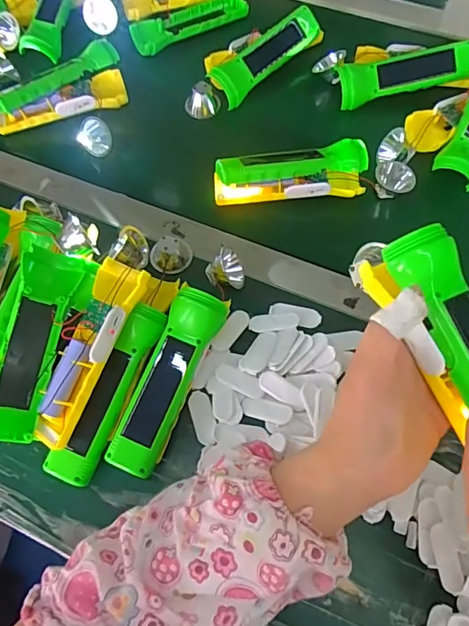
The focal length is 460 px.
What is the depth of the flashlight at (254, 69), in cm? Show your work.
Opposite edges: (185, 110), (311, 11)
Actual size ≈ 20.3 cm
Size in the image = √((311 - 185)² + (110 - 11)²) = 160 px
Distance = focal length · actual size / size in the image = 460 · 20.3 / 160 = 58.4 cm
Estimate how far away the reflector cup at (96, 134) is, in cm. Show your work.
Opposite edges: (81, 123), (110, 151)
Actual size ≈ 4.7 cm
Size in the image = √((110 - 81)² + (151 - 123)²) = 40 px
Distance = focal length · actual size / size in the image = 460 · 4.7 / 40 = 54.0 cm
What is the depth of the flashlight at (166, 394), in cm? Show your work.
Opposite edges: (208, 293), (125, 472)
Actual size ≈ 17.4 cm
Size in the image = √((208 - 125)² + (472 - 293)²) = 197 px
Distance = focal length · actual size / size in the image = 460 · 17.4 / 197 = 40.6 cm
